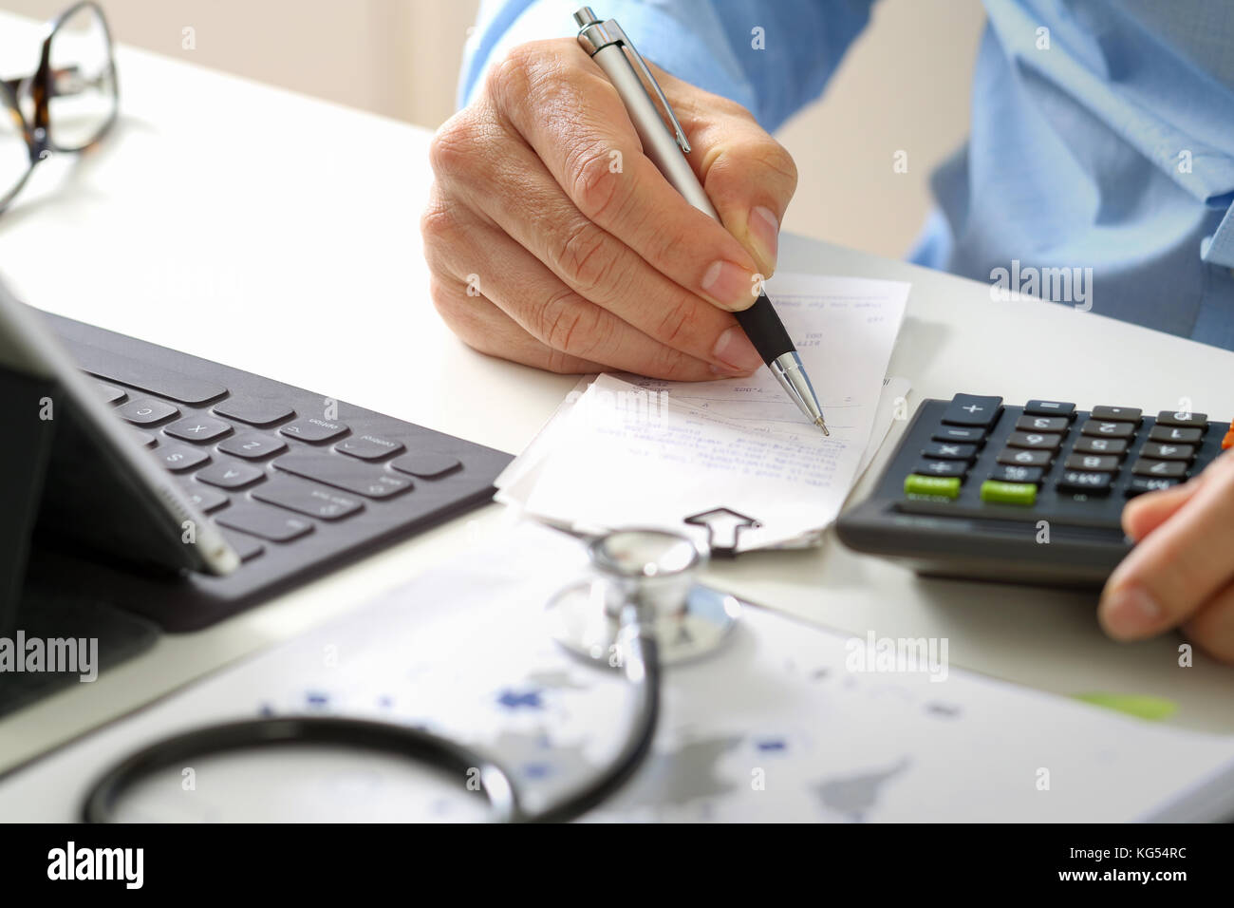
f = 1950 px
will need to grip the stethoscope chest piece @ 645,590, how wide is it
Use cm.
4.3 cm wide.
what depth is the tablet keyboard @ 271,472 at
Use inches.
Depth: 20.8 in.
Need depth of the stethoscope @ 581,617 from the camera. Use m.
0.455 m or so.
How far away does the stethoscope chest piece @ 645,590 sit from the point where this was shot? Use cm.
Looks like 44.2 cm.
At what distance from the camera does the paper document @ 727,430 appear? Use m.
Estimated at 0.586 m.
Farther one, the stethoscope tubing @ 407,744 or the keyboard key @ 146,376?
That's the keyboard key.
